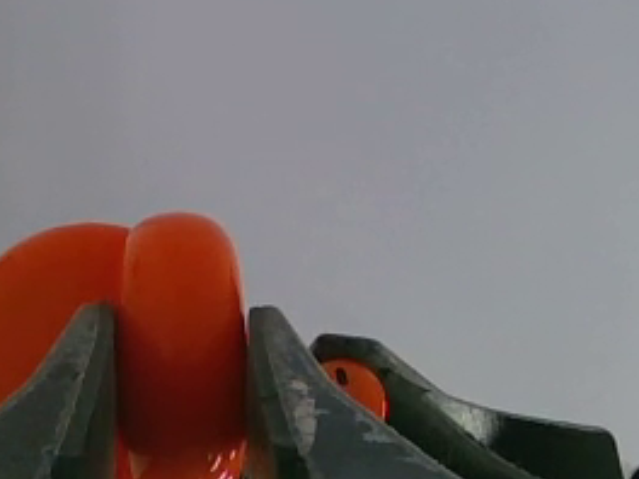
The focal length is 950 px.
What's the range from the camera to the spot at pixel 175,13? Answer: 79.4 cm
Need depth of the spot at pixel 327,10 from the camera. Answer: 82.7 cm
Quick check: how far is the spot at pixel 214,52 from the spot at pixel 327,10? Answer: 10.7 cm
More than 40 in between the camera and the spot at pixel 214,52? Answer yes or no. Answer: No
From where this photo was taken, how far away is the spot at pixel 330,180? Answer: 85.1 cm
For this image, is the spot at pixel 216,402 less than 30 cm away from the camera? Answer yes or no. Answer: Yes
